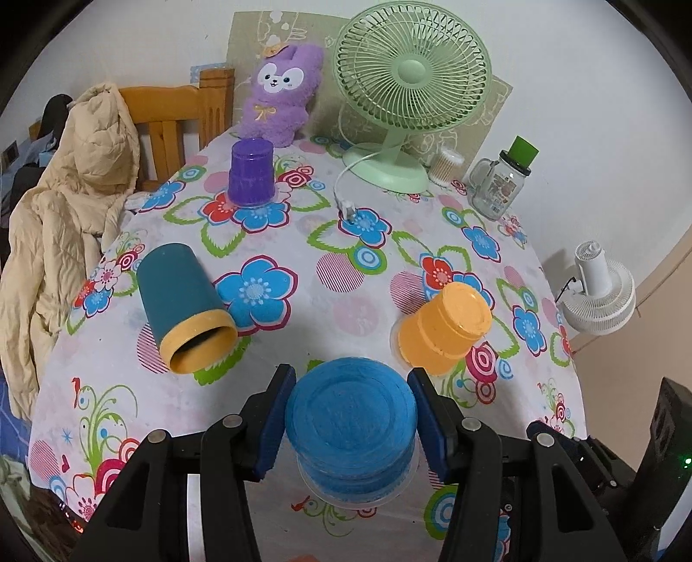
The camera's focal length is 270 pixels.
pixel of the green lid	(x=523, y=151)
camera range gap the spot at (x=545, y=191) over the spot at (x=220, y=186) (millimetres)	195
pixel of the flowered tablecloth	(x=328, y=268)
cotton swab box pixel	(x=445, y=166)
